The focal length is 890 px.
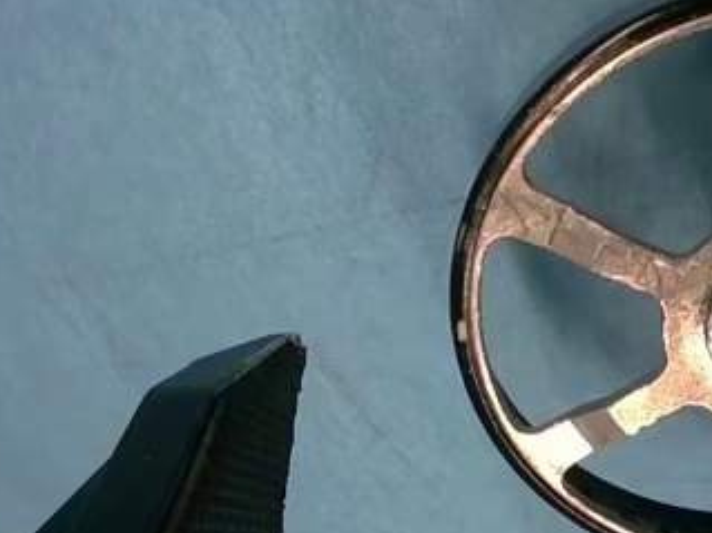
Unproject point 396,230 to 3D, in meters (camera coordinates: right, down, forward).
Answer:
(0.008, -0.006, 0.158)

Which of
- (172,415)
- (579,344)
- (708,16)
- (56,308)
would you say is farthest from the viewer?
(56,308)

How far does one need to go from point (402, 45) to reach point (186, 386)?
0.076 meters

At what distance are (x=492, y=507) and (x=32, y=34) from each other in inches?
5.22

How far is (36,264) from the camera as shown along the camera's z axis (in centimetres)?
22.1

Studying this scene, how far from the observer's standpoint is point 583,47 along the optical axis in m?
0.123

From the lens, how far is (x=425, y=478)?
0.182 meters

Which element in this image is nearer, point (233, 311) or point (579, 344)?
point (579, 344)

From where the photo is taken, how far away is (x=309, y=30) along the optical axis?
14.8 cm

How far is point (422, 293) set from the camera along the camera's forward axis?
0.160 meters

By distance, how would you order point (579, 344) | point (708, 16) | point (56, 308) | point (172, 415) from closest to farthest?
point (172, 415) → point (708, 16) → point (579, 344) → point (56, 308)

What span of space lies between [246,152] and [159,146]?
2.2 cm

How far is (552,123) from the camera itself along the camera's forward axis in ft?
0.398

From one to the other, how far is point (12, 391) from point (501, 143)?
0.576ft

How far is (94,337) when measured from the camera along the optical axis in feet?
0.731

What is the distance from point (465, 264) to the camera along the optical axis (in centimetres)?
12.8

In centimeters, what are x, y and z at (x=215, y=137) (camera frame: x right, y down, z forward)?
(-2.6, -2.5, 17.1)

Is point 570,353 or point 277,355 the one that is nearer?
point 277,355

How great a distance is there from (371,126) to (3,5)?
0.085 m

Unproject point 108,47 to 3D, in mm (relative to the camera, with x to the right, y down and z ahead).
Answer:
(-47, -42, 175)

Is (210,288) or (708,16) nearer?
(708,16)

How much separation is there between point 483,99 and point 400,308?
0.046m

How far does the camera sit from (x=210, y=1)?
0.157 meters
